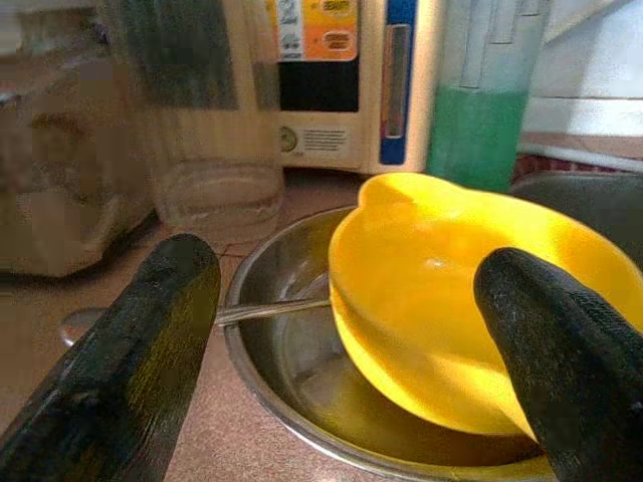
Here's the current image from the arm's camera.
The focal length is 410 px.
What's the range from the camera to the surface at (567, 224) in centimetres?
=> ~17.2 cm.
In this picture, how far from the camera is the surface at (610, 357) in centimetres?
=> ~6.2 cm.
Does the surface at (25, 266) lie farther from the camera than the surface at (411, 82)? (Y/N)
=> N.
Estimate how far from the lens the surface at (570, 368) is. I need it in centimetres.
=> ~6.7 cm.
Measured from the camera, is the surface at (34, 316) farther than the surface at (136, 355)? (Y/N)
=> Y.
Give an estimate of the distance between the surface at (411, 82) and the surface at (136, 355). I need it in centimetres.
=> ~24.6 cm.
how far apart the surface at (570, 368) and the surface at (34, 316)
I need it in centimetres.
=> ~24.2 cm.
